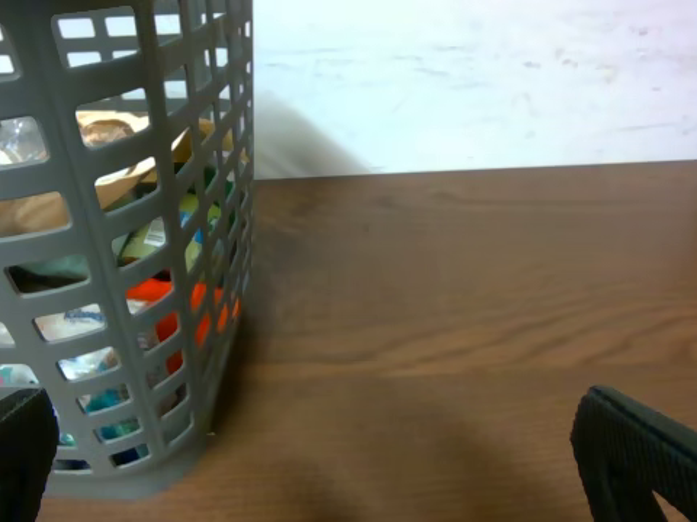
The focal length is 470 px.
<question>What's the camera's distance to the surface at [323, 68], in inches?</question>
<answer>The surface at [323, 68] sits about 21.8 inches away.</answer>
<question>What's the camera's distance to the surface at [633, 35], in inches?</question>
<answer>The surface at [633, 35] sits about 22.2 inches away.</answer>
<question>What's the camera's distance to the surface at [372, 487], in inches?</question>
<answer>The surface at [372, 487] sits about 10.5 inches away.</answer>
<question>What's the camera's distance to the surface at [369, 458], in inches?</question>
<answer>The surface at [369, 458] sits about 11.0 inches away.</answer>
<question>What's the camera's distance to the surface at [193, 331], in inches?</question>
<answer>The surface at [193, 331] sits about 8.3 inches away.</answer>
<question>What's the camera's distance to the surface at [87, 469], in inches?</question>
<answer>The surface at [87, 469] sits about 9.0 inches away.</answer>
